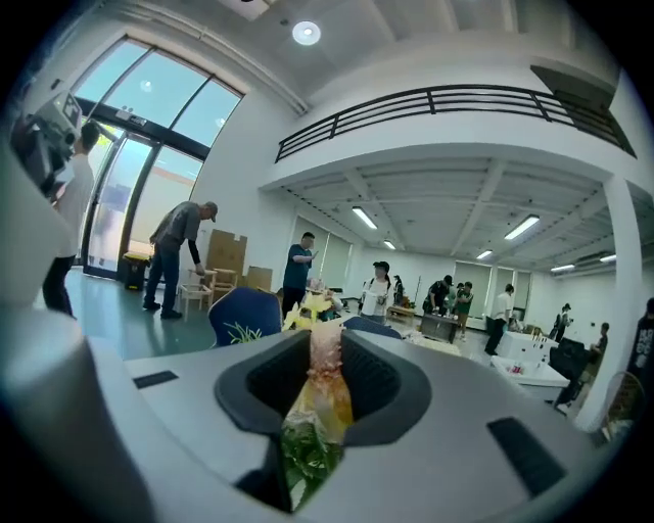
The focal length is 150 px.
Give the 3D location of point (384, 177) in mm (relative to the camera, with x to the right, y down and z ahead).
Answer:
(936, -1333, 2244)

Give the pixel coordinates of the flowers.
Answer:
(318, 393)

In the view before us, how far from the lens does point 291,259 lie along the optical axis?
2.55 meters

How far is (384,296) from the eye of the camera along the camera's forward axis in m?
1.96

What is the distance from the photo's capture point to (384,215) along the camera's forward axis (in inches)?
136.81

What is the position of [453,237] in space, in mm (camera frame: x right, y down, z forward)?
(3522, -612, 3585)

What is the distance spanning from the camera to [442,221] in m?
3.00

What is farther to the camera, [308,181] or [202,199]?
[308,181]

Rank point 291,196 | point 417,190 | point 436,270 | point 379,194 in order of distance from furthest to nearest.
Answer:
1. point 436,270
2. point 291,196
3. point 379,194
4. point 417,190

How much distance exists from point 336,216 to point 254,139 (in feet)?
9.74

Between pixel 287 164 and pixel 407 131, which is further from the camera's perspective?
pixel 287 164

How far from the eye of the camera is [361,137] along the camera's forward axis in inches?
62.71

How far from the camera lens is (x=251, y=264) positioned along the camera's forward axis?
3135 millimetres

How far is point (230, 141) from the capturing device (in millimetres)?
2294

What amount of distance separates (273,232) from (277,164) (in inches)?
58.08

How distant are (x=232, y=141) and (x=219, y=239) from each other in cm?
198.2

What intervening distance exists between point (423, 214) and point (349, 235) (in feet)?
9.73

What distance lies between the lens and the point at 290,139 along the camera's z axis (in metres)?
2.88
